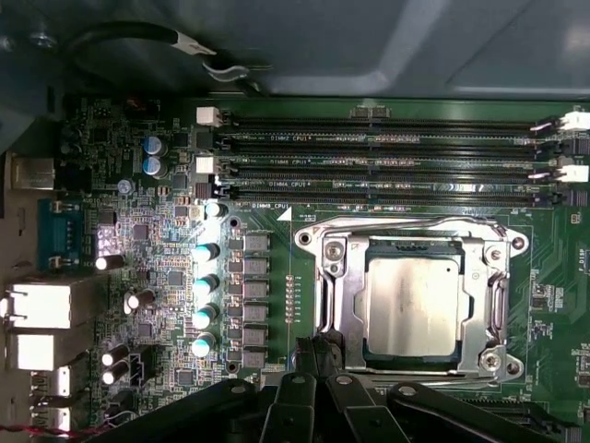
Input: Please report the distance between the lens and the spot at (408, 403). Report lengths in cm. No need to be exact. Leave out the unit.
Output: 10
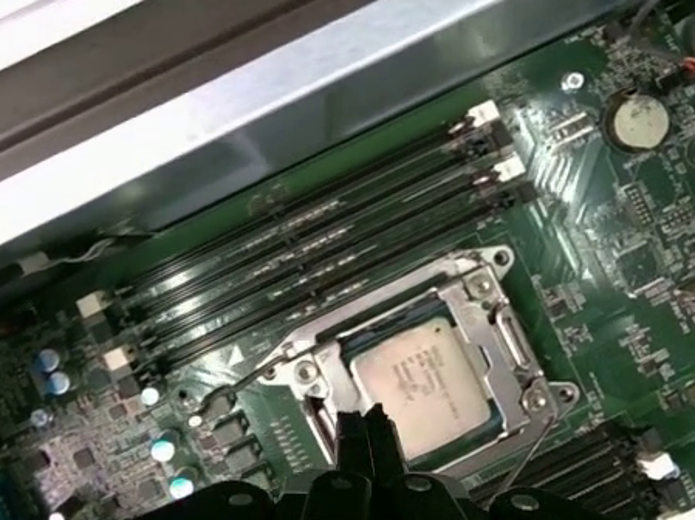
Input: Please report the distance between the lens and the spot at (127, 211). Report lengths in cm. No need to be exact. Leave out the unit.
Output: 19
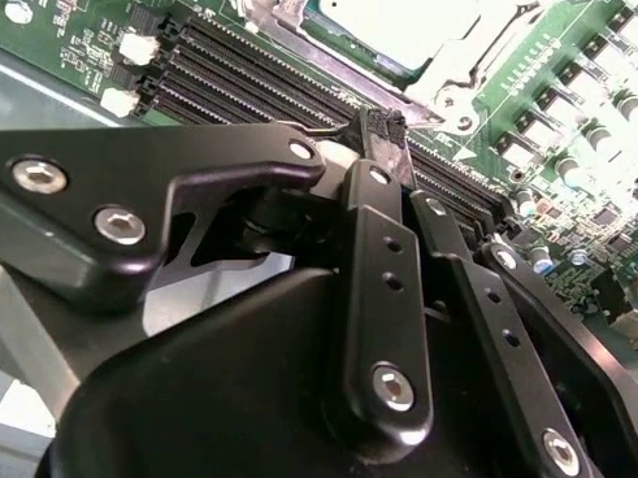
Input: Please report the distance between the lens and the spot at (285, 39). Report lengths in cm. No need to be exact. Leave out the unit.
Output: 17
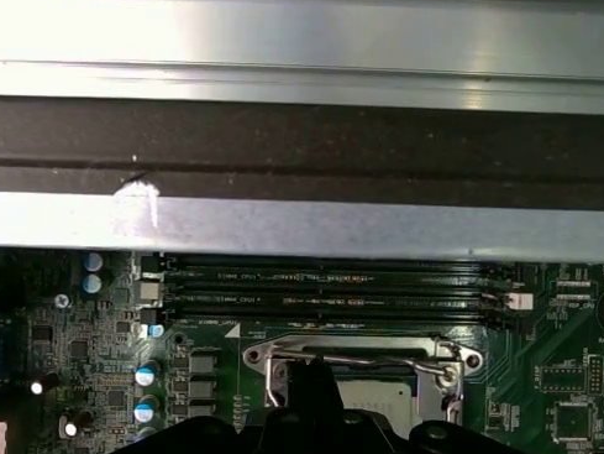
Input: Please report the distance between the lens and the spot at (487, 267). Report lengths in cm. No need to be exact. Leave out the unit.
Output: 21
